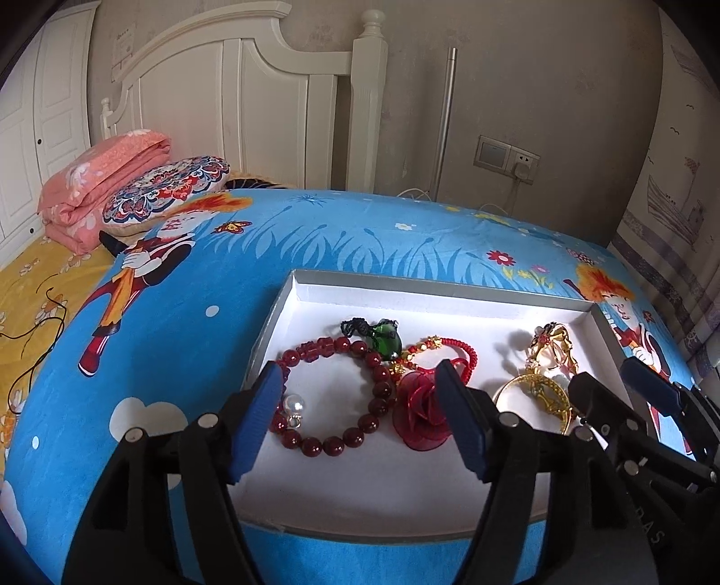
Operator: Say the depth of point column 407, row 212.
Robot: ~36.6 cm
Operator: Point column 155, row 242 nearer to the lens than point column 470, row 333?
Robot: nope
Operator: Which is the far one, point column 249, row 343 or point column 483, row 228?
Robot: point column 483, row 228
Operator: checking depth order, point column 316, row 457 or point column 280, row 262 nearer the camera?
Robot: point column 316, row 457
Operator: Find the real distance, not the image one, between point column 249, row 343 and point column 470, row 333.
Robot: ~16.6 cm
